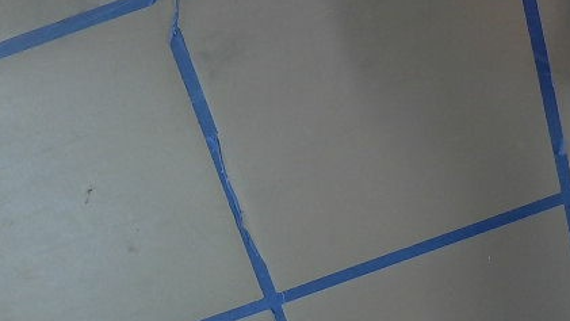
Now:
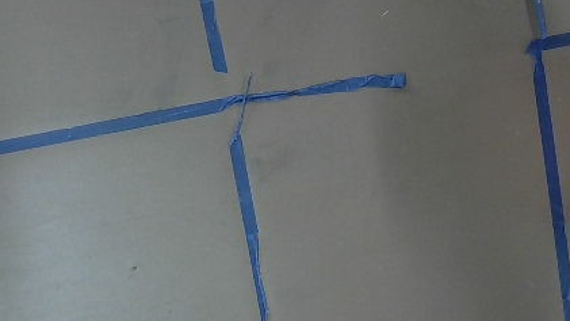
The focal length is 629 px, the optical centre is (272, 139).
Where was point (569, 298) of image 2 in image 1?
[561, 153]
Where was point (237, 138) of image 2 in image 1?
[177, 32]
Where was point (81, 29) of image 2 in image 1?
out of view
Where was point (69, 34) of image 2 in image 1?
out of view
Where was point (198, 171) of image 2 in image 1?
[139, 75]
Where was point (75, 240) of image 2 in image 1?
[18, 171]
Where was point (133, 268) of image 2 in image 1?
[88, 191]
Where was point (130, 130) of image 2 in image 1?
[53, 41]
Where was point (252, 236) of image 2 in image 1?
[212, 138]
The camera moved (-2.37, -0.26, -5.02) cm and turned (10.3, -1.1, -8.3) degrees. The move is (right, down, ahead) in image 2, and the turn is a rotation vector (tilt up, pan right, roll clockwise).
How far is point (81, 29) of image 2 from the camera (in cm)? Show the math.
Match in image 1: out of view, so can't triangulate
Depth ≈ 45.8 cm
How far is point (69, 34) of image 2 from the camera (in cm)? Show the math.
Match in image 1: out of view, so can't triangulate
Depth ≈ 45.8 cm
